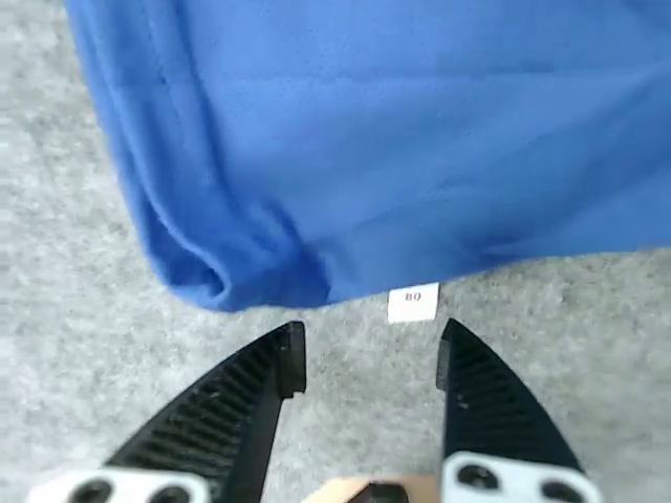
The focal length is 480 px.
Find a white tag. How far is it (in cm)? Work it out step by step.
Location: (412, 302)
Edges: (388, 306), (437, 301)
Size in the image = sqrt((437 - 388)^2 + (306 - 301)^2) = 49 px
True size ≈ 1.5 cm
Distance = focal length * true size / size in the image = 480 * 1.5 / 49 = 14.7 cm
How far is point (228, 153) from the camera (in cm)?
12.4
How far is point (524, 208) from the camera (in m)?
0.13
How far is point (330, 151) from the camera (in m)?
0.12
